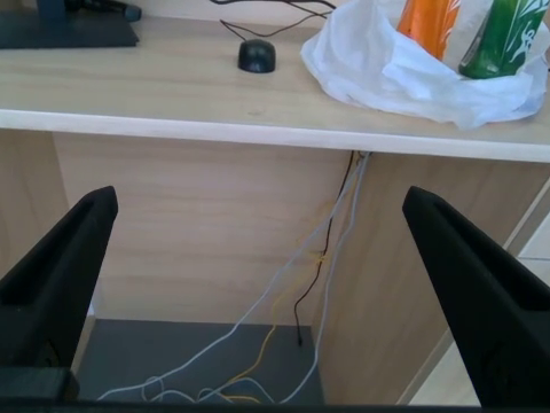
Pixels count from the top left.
Which side of the orange bottle at (425,23), right or left from the camera's view, can a gripper come in from sideways with no risk of bumping the mouse?

right

To slide the orange bottle at (425,23) away from the centre of the photo, which side of it should I push, right or left?

left

